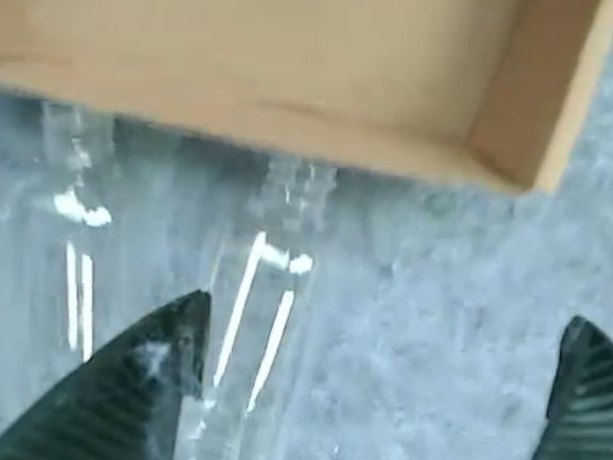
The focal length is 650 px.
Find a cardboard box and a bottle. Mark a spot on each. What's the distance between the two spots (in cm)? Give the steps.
Cardboard box: at (402, 10), depth ≈ 18.3 cm
Bottle: at (62, 276), depth ≈ 21.0 cm
Difference across the image ≈ 13.1 cm
Depth difference = 21.0 - 18.3 = 2.7 cm
Total distance = √(difference across the image² + depth difference²) = √(13.1² + 2.7²) = 13.4 cm
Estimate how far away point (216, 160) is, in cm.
19.8
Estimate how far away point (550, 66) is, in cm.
16.0
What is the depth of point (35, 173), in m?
0.20
